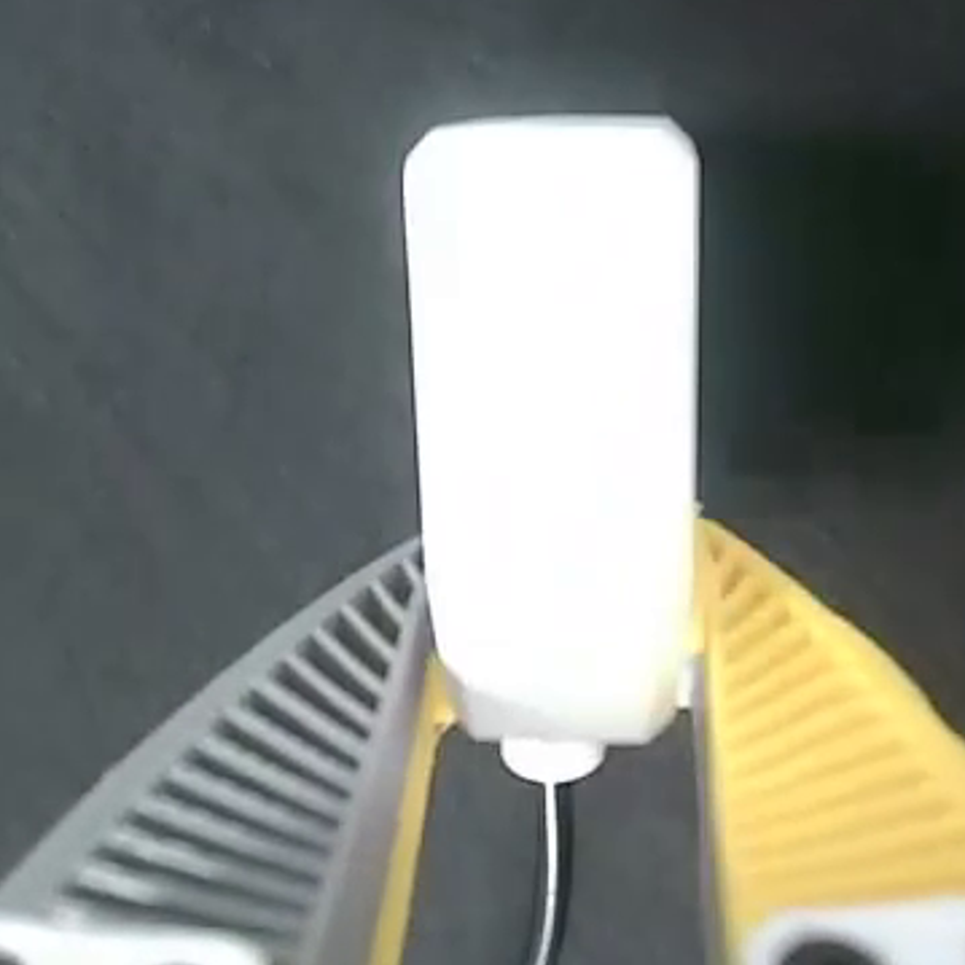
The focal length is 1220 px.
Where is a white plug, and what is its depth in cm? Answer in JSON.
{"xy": [549, 393], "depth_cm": 9.5}
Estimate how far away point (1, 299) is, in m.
0.145
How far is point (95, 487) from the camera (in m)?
0.149
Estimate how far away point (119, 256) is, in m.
0.141
